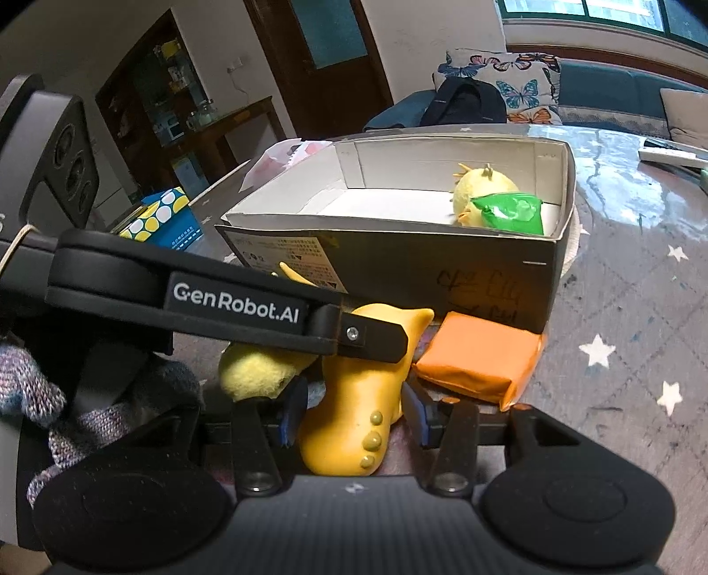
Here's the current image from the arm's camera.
Need depth of the surface at (535,415) from the camera. Use cm.
=> roughly 7.9 cm
How far away from the viewer does the orange rubber toy sit in cm?
=> roughly 12.7 cm
Is an orange packet visible?
=> yes
how far is it the surface at (448,103) to the blue dotted box seen at (163,221)
Use cm.
=> roughly 124.5 cm
